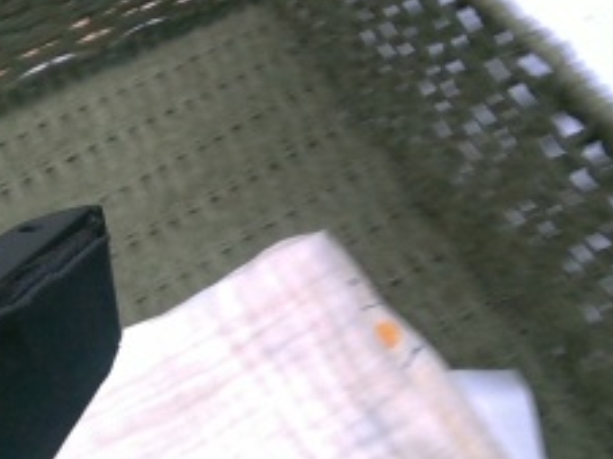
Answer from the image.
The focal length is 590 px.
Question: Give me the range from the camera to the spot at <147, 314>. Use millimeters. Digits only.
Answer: 240

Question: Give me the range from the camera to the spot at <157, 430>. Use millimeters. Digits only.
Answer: 195

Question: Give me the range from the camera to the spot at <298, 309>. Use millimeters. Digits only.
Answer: 208

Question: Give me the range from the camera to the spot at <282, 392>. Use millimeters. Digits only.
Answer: 198

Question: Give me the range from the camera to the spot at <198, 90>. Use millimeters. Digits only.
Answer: 291

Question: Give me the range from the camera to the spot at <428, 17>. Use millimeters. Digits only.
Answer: 179

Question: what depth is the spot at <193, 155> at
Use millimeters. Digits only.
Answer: 273

